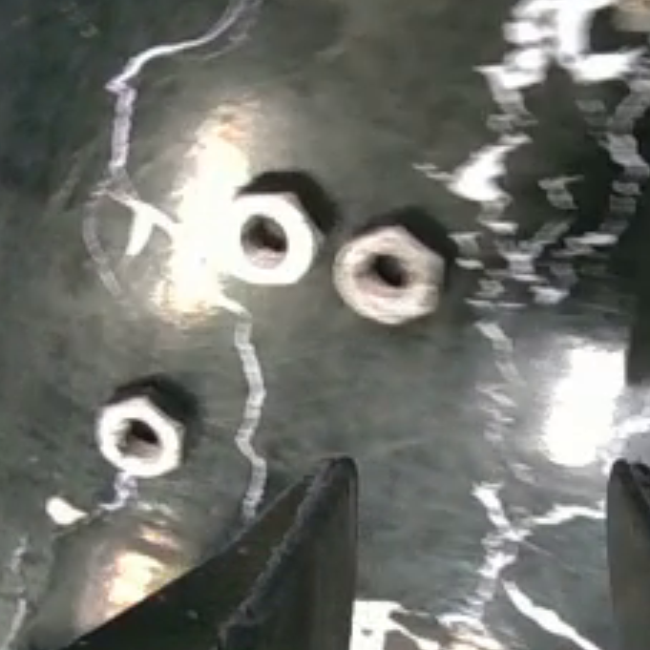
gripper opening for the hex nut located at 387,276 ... 0.016 m
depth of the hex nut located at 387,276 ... 0.163 m
